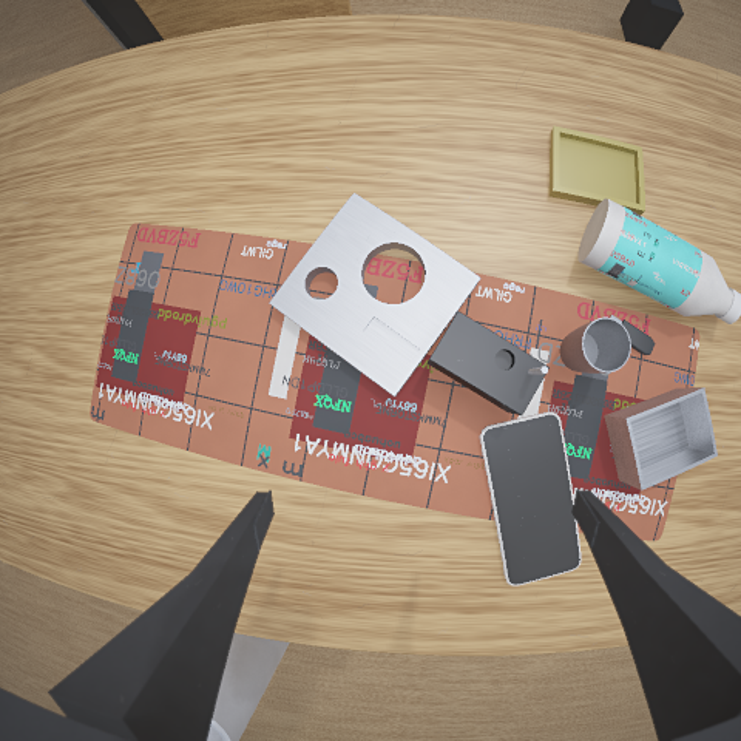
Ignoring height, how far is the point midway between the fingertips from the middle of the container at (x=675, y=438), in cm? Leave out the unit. 20.6
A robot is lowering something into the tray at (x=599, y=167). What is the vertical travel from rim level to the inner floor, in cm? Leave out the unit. 0.8
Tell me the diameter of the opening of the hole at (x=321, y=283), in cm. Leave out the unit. 2.7
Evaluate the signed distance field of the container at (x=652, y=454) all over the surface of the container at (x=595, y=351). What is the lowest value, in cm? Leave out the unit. 4.0
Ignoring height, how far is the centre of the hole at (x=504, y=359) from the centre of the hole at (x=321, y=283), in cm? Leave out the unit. 15.2
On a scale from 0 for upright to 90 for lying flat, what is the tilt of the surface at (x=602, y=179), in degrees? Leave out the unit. 90
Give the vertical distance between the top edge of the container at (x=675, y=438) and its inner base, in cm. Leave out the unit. 4.1
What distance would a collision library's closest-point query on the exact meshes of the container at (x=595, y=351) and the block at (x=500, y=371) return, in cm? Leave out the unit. 2.5
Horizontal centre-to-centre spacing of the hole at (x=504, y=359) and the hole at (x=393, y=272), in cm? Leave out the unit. 10.7
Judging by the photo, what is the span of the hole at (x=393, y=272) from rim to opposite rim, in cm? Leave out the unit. 5.1
